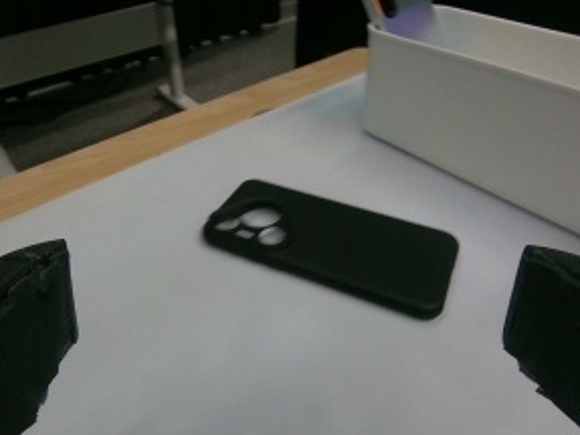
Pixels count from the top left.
Moving the white box at 532,108 away from the photo's centre by pulling: which side is the puller on, right or left?
right

The white box at 532,108 would fall on which page of a book spread, left or right, if the image is printed as-is?
right

